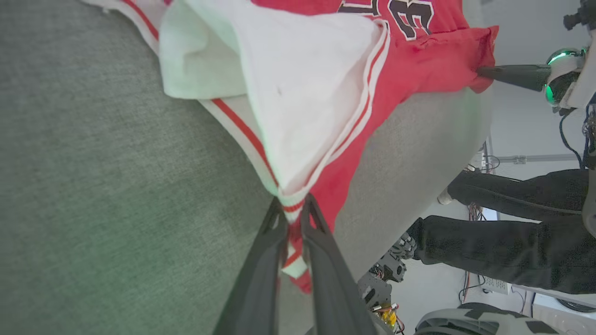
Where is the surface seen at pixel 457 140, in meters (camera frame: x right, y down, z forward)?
(0.271, -0.063, 0.386)

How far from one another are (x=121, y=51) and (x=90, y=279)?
0.109 meters

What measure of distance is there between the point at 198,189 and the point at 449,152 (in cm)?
38.4

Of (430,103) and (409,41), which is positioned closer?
(409,41)

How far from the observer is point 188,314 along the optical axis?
12.9cm

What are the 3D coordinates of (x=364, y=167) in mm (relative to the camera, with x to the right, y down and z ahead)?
(63, -10, 222)

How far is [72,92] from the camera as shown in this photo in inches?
3.74

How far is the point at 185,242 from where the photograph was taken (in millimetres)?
126

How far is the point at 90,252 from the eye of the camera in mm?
101

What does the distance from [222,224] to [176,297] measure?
0.046 meters

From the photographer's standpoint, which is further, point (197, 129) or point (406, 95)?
point (406, 95)

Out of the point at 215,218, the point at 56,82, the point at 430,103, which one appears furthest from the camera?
the point at 430,103

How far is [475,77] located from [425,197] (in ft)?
0.628

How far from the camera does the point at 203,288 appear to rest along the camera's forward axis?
0.439 feet

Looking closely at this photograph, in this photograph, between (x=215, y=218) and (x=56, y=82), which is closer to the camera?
(x=56, y=82)

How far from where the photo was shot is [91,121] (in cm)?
9.9

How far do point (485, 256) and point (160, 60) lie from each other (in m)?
0.738

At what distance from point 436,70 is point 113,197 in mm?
319

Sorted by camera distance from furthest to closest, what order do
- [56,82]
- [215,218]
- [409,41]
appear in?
[409,41] > [215,218] > [56,82]

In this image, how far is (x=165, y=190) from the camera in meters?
0.119

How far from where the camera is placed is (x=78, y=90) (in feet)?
0.316

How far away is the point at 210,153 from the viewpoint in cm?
13.2

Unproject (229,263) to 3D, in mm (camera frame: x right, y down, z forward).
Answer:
(-44, 54, 142)
